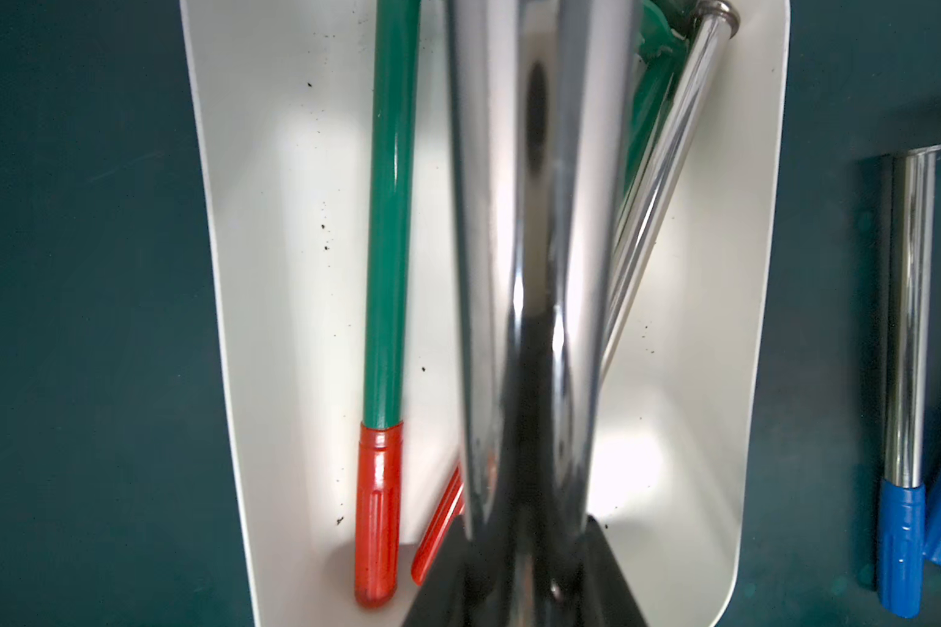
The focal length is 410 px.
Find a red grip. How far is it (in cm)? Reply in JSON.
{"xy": [381, 442], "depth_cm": 23.7}
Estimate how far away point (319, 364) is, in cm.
24.7
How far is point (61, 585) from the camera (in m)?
0.246
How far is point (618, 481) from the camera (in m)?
0.294
